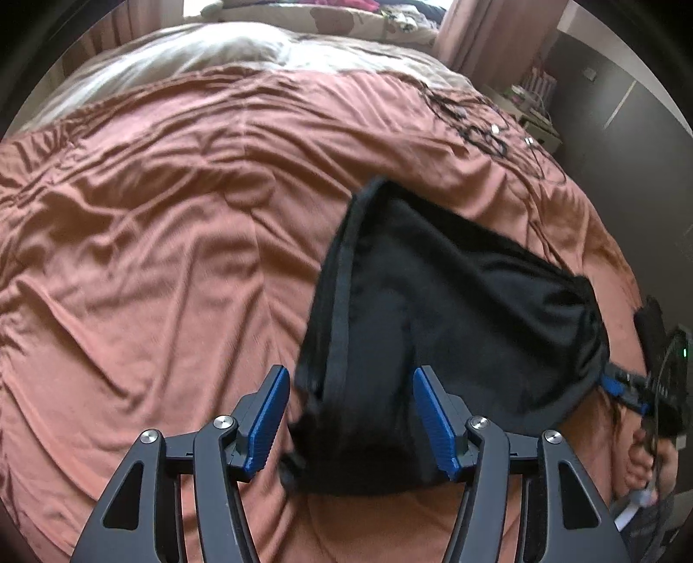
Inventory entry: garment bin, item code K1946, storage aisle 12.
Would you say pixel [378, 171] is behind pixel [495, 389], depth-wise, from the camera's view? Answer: Yes.
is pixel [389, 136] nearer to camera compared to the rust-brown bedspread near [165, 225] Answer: No.
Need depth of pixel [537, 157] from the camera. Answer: About 431 millimetres.
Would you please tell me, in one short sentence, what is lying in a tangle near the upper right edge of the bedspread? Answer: It looks like a tangle of dark cables.
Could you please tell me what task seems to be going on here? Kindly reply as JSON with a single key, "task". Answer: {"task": "folding a piece of clothing on a bed"}
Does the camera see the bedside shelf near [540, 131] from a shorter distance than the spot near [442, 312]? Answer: No.
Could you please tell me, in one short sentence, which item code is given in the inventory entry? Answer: The item code is K1946.
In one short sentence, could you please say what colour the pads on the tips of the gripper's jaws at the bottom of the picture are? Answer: The pads are blue.
